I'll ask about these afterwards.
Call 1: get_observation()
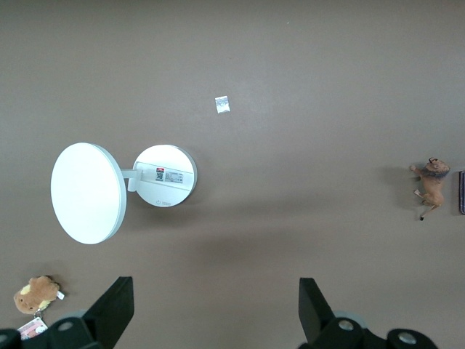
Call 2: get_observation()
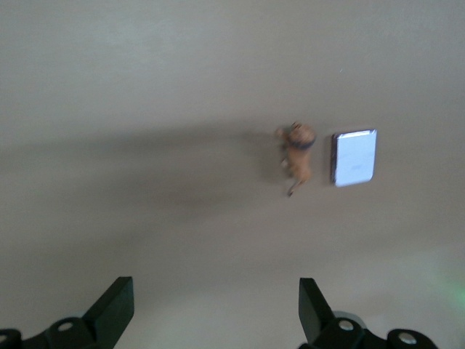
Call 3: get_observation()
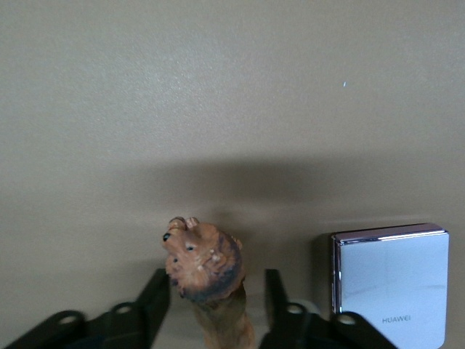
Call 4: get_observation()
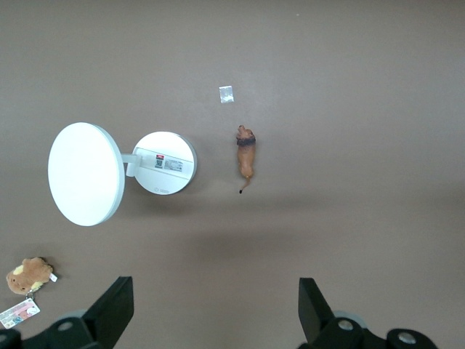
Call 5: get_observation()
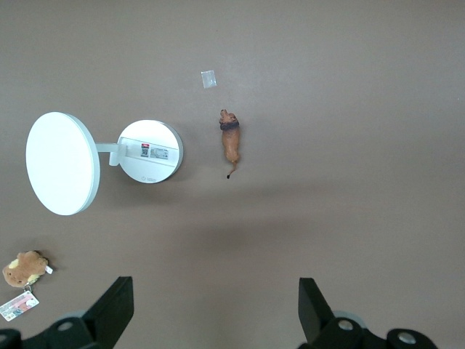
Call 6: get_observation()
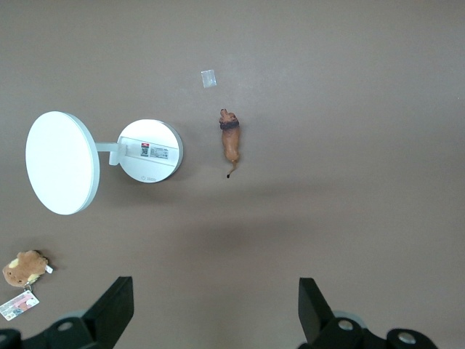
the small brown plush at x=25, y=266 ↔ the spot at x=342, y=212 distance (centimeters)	65
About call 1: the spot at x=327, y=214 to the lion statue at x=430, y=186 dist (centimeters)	20
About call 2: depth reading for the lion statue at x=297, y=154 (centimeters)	41
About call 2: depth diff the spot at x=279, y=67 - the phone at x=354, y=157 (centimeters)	-6
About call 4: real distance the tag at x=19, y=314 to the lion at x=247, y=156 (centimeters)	59
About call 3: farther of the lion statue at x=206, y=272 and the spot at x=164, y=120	spot at x=164, y=120
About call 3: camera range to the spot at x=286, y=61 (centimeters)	17
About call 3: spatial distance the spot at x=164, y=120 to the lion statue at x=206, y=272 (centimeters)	10
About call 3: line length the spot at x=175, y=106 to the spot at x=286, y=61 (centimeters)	7
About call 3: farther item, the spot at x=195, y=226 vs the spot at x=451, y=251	spot at x=451, y=251
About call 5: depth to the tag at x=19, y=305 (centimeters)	61
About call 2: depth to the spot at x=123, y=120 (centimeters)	37
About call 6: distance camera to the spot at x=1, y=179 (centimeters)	57
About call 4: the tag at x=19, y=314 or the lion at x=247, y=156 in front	lion
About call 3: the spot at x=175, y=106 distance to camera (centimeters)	18
